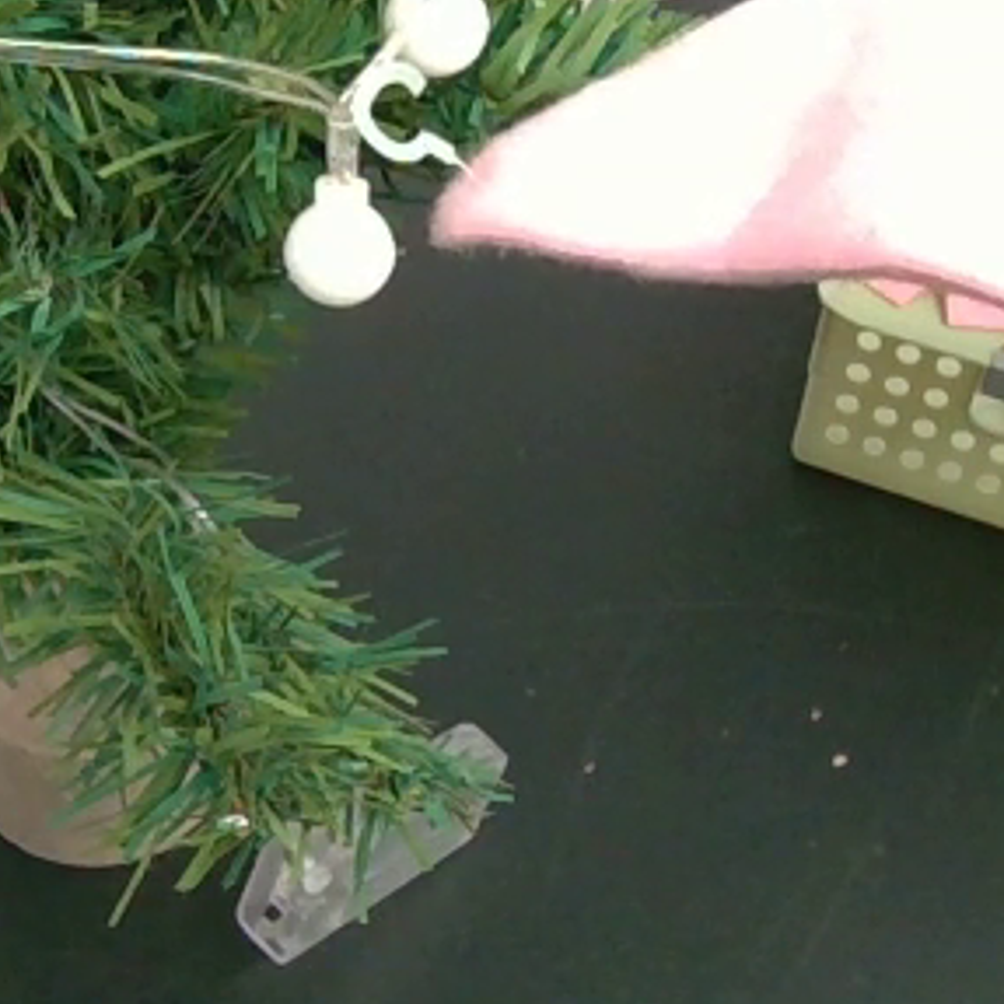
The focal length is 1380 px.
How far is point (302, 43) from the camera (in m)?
0.19
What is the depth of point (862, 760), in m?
0.43
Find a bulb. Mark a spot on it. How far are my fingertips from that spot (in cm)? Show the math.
Where the fingertips would meet: pixel (594, 784), depth ≈ 9.6 cm
Bulb: pixel (341, 253), depth ≈ 19.3 cm
Forward = object depth − fingertip depth = 19.3 − 9.6 = 9.7 cm
Right of the fingertips ≈ -3.5 cm
Down from the fingertips ≈ -4.1 cm
Distance = √(forward² + right² + down²) = √(9.7² + (-3.5)² + (-4.1)²) = 11.1 cm
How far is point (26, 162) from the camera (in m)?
0.19
